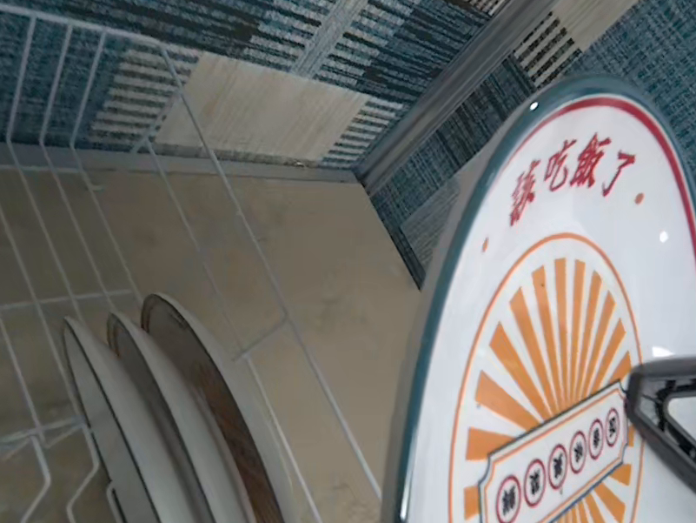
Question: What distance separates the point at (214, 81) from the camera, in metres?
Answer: 0.587 metres

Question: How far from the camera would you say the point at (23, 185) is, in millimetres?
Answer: 471 millimetres

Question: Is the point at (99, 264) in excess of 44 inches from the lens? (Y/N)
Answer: N

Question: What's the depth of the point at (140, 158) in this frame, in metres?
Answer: 0.580 metres

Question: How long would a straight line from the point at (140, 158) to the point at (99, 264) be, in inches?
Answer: 5.6 inches

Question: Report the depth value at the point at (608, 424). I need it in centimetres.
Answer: 20.1 centimetres

